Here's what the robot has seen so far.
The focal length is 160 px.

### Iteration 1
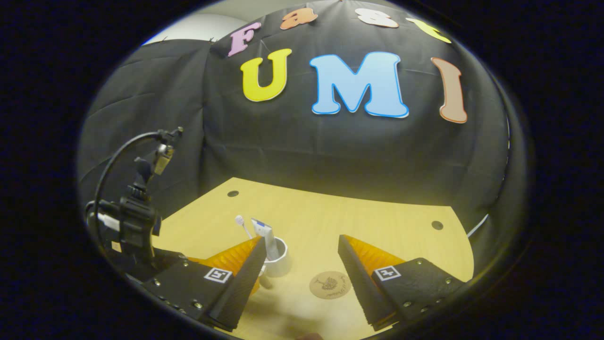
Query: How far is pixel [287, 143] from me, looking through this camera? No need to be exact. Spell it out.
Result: sixty-three centimetres
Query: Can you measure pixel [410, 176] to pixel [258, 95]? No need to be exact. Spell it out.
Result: seventy-three centimetres
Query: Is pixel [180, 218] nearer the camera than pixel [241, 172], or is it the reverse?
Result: pixel [180, 218]

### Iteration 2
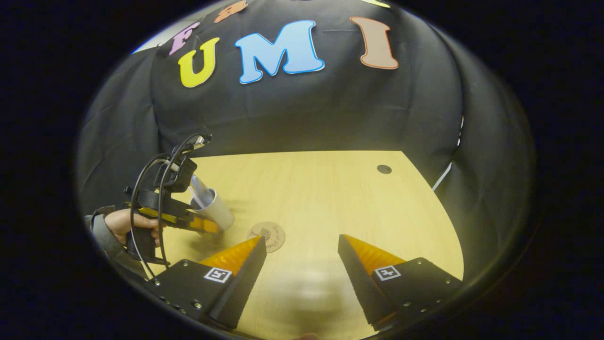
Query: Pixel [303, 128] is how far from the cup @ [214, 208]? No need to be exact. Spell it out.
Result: forty-four centimetres
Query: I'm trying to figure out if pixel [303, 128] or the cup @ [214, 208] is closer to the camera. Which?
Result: the cup @ [214, 208]
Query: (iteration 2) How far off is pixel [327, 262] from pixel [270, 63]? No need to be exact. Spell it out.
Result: sixty-seven centimetres
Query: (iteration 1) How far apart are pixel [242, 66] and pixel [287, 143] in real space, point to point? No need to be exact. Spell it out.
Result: fifty-four centimetres
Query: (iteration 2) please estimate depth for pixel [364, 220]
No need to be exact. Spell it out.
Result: thirty centimetres
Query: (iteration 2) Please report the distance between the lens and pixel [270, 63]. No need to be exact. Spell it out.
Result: forty centimetres
